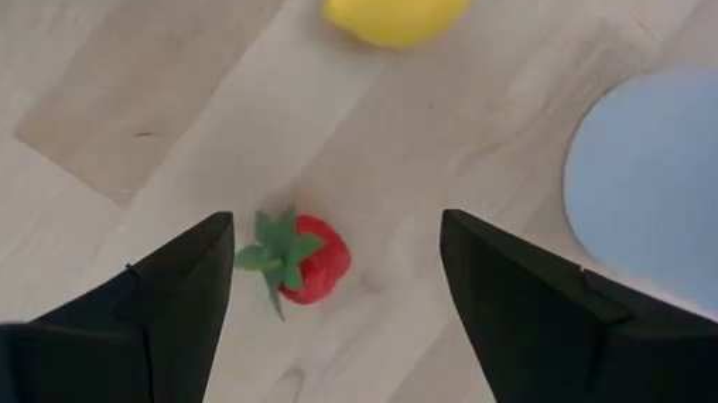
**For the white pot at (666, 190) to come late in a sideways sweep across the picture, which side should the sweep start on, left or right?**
Left.

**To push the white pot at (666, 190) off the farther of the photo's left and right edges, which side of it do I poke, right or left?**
Right.

